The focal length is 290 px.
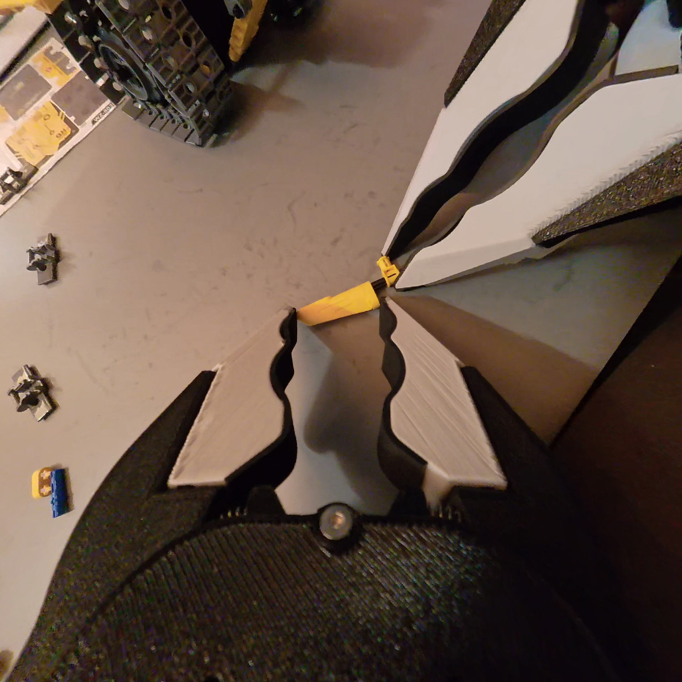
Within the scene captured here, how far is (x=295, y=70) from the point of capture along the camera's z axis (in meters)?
0.199

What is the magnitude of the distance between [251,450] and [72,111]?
12.90 inches

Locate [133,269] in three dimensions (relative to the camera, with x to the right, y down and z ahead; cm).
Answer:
(-13.4, -4.6, 18.4)

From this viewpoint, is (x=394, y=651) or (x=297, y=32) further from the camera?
(x=297, y=32)

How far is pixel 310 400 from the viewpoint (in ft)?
0.482

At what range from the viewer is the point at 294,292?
0.162 metres

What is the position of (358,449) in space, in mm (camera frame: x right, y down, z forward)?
(9, 52, 138)

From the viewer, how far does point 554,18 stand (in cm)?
8.3

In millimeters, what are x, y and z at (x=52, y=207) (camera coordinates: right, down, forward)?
(-210, -97, 209)

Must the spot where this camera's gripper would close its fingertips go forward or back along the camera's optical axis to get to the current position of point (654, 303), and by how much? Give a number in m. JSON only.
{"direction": "back", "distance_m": 0.023}

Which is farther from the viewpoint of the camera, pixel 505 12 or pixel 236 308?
pixel 236 308

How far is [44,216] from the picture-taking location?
0.682 feet

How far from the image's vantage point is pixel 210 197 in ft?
0.613

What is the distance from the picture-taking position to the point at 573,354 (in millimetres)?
131

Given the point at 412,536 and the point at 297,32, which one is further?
the point at 297,32

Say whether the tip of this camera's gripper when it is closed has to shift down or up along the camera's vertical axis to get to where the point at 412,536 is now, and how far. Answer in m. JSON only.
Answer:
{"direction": "down", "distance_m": 0.049}

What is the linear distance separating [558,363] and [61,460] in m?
0.266

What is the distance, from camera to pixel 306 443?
0.142 meters

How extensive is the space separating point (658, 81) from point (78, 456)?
274 millimetres

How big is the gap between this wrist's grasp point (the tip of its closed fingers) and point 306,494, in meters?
0.091

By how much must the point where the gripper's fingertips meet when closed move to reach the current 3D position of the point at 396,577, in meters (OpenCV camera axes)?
(0.009, 0.052, -0.107)

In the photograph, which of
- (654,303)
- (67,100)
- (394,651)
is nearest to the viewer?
(394,651)

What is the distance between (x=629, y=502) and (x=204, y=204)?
251 mm

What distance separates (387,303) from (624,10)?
0.366 feet

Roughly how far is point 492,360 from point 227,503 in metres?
0.125

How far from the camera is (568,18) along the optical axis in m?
0.081

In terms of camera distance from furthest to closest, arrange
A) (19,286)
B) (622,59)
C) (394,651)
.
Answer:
(19,286), (622,59), (394,651)
